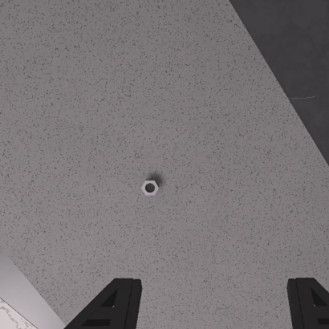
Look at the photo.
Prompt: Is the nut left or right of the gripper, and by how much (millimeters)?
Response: left 62

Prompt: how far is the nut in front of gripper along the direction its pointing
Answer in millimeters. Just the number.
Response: 209

